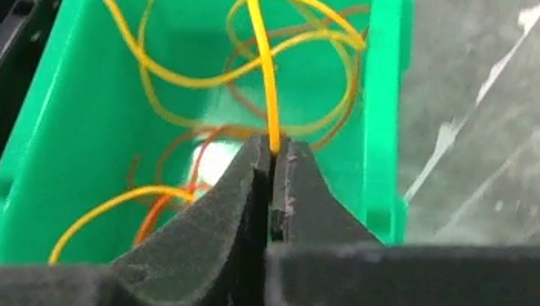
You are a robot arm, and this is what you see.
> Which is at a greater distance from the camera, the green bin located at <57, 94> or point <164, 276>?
green bin located at <57, 94>
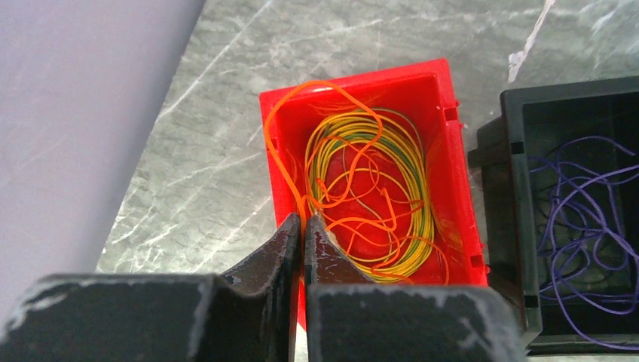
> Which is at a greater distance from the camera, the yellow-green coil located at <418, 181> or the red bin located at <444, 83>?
yellow-green coil
